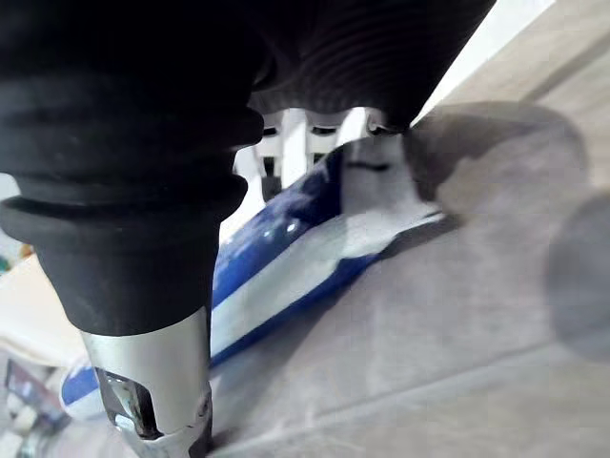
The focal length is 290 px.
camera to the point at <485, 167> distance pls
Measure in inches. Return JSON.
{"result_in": 2.9}
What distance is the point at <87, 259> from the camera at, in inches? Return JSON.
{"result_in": 1.8}
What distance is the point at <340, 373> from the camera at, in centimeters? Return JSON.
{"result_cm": 7.1}
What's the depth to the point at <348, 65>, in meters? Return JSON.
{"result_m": 0.067}
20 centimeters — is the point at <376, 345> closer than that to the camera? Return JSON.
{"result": true}
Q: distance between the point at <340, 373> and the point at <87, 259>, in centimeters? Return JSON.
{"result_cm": 5.9}
